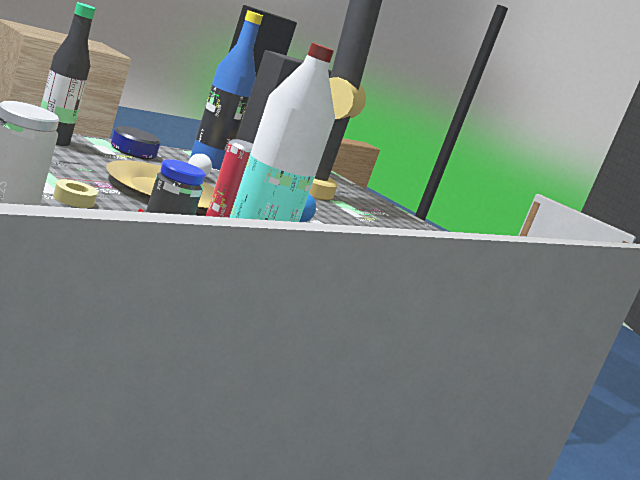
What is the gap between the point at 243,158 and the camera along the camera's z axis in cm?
118.8

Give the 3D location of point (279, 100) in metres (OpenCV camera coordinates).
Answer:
(-0.050, -0.171, 1.005)

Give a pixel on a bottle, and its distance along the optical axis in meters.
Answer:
[289, 143], 1.007 meters

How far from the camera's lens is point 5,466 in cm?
66.1

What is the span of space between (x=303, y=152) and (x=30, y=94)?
2160mm

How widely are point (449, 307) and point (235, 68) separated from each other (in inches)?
28.18

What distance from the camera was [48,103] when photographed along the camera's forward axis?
134.7 cm

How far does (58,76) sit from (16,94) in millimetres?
1662

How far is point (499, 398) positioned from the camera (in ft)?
4.157

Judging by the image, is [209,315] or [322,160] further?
[322,160]

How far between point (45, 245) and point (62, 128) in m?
0.819

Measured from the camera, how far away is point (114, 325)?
2.214 ft

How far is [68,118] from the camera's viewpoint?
136.1 cm

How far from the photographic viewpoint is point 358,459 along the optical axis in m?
1.048

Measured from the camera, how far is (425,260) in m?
0.954

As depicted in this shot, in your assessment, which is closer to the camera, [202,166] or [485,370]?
[485,370]

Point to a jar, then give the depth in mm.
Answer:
(25, 151), 957 mm

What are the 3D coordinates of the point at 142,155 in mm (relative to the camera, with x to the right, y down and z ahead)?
(-317, -151, 1466)

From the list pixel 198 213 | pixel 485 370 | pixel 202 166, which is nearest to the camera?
pixel 485 370
